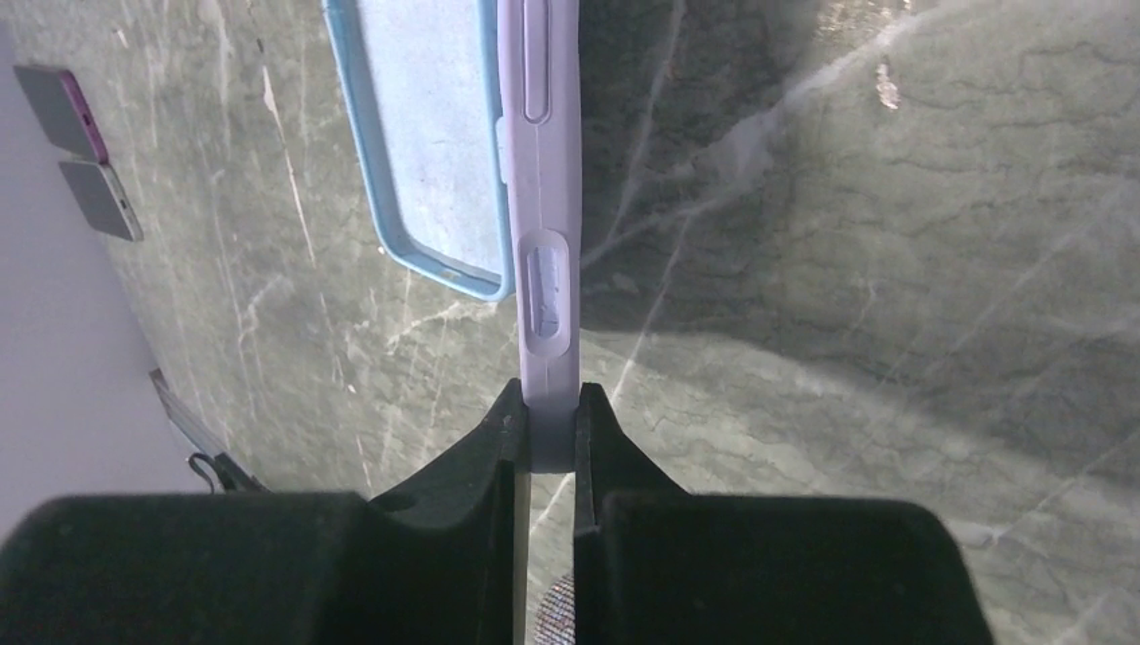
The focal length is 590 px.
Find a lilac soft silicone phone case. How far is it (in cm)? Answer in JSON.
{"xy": [547, 39], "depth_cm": 9.0}
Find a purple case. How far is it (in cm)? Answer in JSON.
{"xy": [49, 83], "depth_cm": 47.8}
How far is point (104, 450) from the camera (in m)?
0.757
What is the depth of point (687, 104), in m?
0.138
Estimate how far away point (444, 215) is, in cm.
21.2
